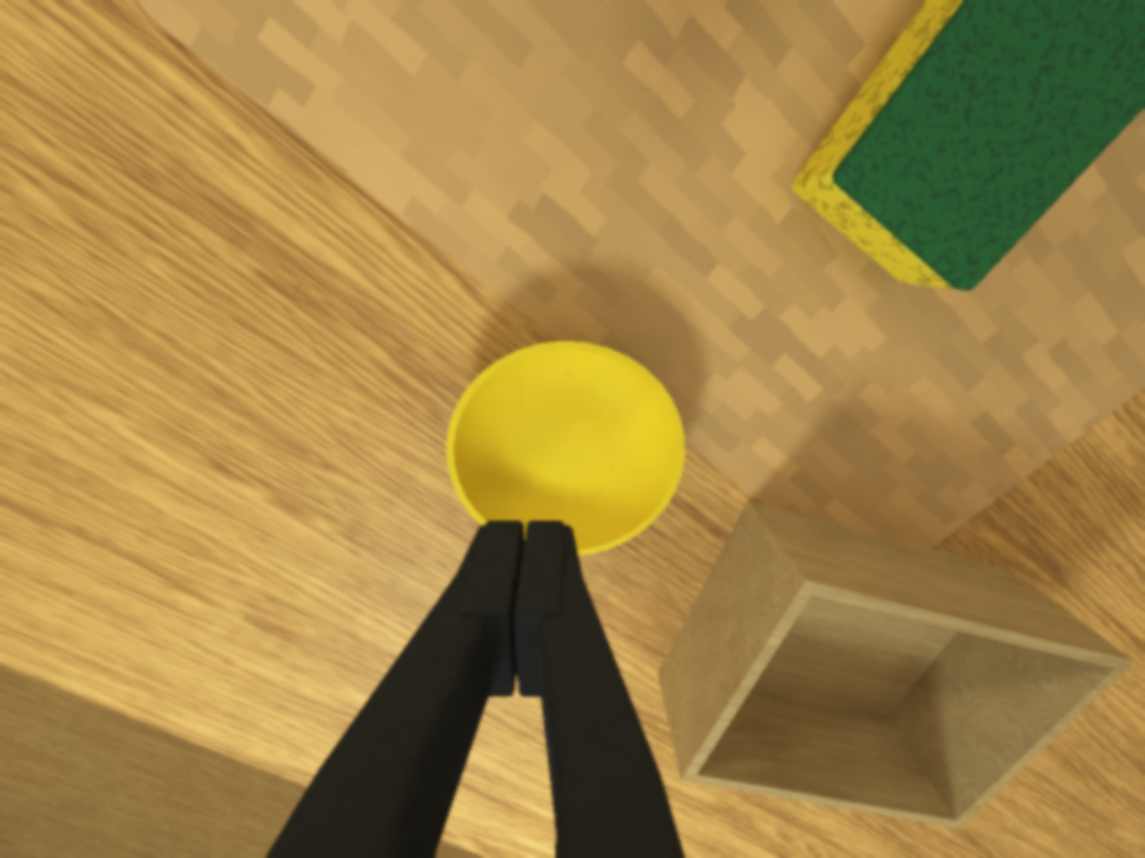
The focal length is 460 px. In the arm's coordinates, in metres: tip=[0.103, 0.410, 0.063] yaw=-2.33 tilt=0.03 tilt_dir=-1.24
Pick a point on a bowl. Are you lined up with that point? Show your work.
Bowl: at (568, 442)
Going straight down, the gripper lands at: (542, 413)
Error right in the image: about 0.011 m
Error up in the image: about -0.014 m
Image right, in the arm's axes = (cos(yaw), sin(yaw)) = (cos(-2.33), sin(-2.33)) = (-0.688, -0.725)
Image up, in the arm's axes = (-sin(yaw), cos(yaw)) = (0.725, -0.688)
Move = error right * image right + error up * image up = 0.011 * (-0.688, -0.725) + (-0.014) * (0.725, -0.688) = (-0.018, 0.002) m
New position = tip + move = (0.103, 0.410) + (-0.018, 0.002) = (0.085, 0.412) m
Distance to move = sqrt((-0.018)^2 + 0.002^2) = 0.018 m
Lined up (within 0.02 m)? 0.018 < 0.02, so yes
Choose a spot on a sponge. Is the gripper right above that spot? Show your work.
Sponge: at (975, 131)
Going straight down, the gripper lands at: (542, 413)
Error right in the image: about 0.135 m
Error up in the image: about 0.103 m
Image right, in the arm's axes = (cos(yaw), sin(yaw)) = (cos(-2.33), sin(-2.33)) = (-0.688, -0.725)
Image up, in the arm's axes = (-sin(yaw), cos(yaw)) = (0.725, -0.688)
Move = error right * image right + error up * image up = 0.135 * (-0.688, -0.725) + 0.103 * (0.725, -0.688) = (-0.018, -0.169) m
New position = tip + move = (0.103, 0.410) + (-0.018, -0.169) = (0.085, 0.241) m
Distance to move = sqrt((-0.018)^2 + (-0.169)^2) = 0.170 m
Lined up (within 0.02 m)? 0.170 >= 0.02, so no
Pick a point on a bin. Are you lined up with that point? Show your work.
Bin: at (870, 671)
Going straight down, the gripper lands at: (542, 413)
Error right in the image: about 0.194 m
Error up in the image: about -0.166 m
Image right, in the arm's axes = (cos(yaw), sin(yaw)) = (cos(-2.33), sin(-2.33)) = (-0.688, -0.725)
Image up, in the arm's axes = (-sin(yaw), cos(yaw)) = (0.725, -0.688)
Move = error right * image right + error up * image up = 0.194 * (-0.688, -0.725) + (-0.166) * (0.725, -0.688) = (-0.254, -0.026) m
New position = tip + move = (0.103, 0.410) + (-0.254, -0.026) = (-0.151, 0.384) m
Distance to move = sqrt((-0.254)^2 + (-0.026)^2) = 0.255 m
Lined up (within 0.02 m)? 0.255 >= 0.02, so no
